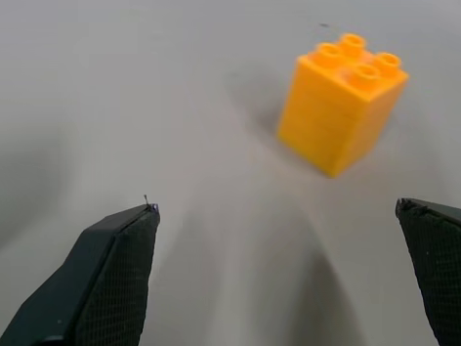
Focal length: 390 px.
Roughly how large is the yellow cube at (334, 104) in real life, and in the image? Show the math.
Physical size ≈ 5.0 cm
Opposite edges: (306, 159), (365, 47)
Apparent size = √((365 - 306)² + (159 - 47)²) = 127 px
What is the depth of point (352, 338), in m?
0.113
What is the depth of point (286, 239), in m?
0.136
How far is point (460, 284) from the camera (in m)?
0.072
